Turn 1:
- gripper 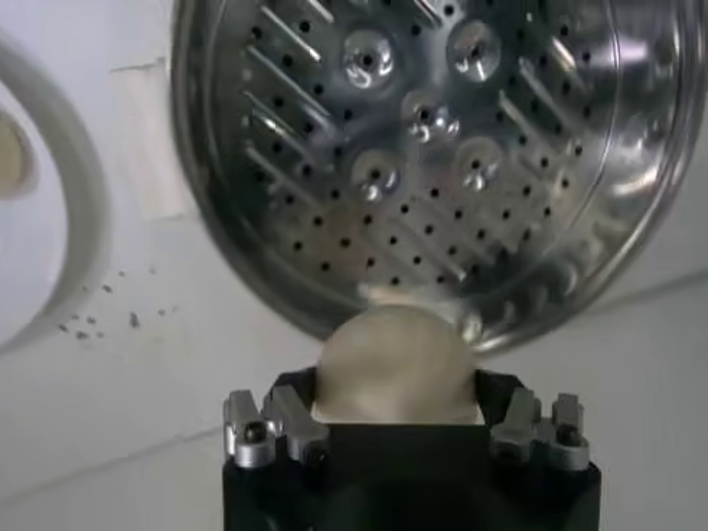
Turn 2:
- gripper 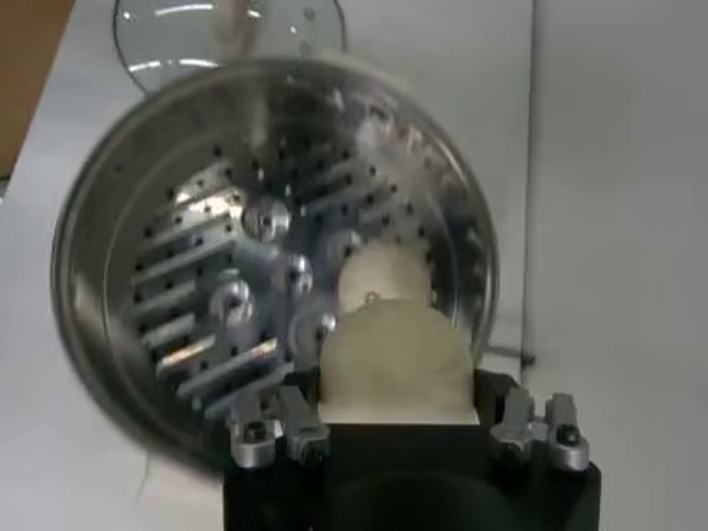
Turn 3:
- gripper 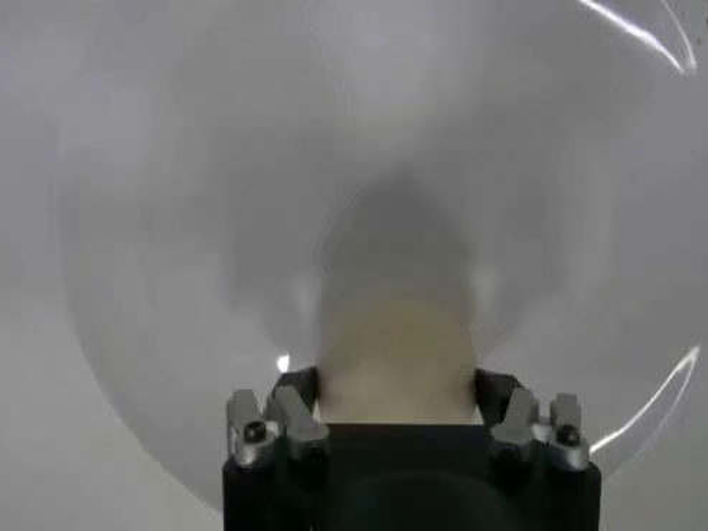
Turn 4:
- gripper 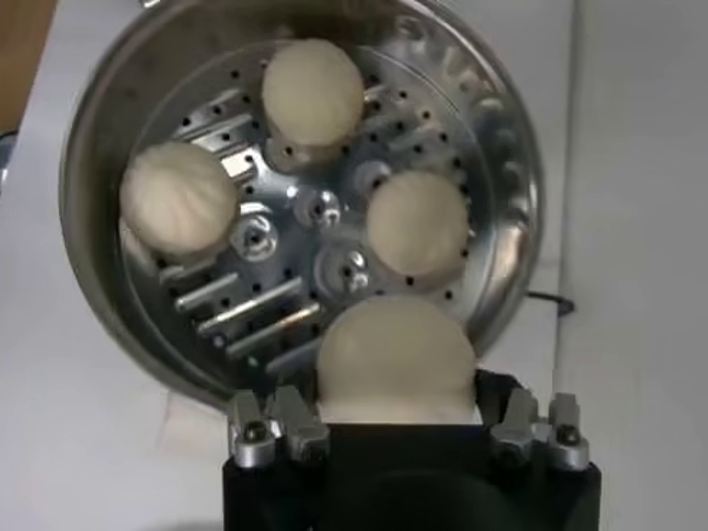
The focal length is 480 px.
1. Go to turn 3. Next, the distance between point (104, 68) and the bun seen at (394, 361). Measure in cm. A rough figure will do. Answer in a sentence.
The distance of point (104, 68) from the bun seen at (394, 361) is about 19 centimetres.
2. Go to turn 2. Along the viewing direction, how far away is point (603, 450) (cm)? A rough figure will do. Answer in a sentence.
Measured from the camera, point (603, 450) is 52 centimetres away.
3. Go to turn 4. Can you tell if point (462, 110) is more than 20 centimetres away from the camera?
yes
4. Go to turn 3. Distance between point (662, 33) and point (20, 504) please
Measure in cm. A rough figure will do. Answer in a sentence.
The distance from point (662, 33) to point (20, 504) is 41 centimetres.
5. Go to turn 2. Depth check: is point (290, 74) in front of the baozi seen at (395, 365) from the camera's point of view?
no
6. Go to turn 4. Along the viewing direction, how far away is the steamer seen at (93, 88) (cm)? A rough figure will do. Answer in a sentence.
Looking through the camera, the steamer seen at (93, 88) is about 29 centimetres away.
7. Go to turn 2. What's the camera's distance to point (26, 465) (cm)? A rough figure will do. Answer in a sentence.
Measured from the camera, point (26, 465) is 47 centimetres away.
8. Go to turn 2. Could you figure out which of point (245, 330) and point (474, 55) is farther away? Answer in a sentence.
For point (245, 330) versus point (474, 55), the deeper object is point (474, 55).
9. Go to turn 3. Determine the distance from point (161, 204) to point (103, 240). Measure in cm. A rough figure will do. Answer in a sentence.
Going straight from point (161, 204) to point (103, 240) covers 3 centimetres.
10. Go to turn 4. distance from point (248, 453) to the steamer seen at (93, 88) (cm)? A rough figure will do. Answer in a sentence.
The 3D distance between point (248, 453) and the steamer seen at (93, 88) comes to 25 centimetres.
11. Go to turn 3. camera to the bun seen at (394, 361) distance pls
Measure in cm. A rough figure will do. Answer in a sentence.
Seen from the camera, the bun seen at (394, 361) lies at a depth of 23 centimetres.
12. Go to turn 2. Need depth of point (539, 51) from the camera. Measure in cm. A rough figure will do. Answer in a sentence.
The camera is separated from point (539, 51) by 67 centimetres.
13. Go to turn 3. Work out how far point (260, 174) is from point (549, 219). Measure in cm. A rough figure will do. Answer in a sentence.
The straight-line distance between point (260, 174) and point (549, 219) is 15 centimetres.
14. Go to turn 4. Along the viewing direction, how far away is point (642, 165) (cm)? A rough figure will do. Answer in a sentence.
Along the camera's viewing axis, point (642, 165) is 56 centimetres out.
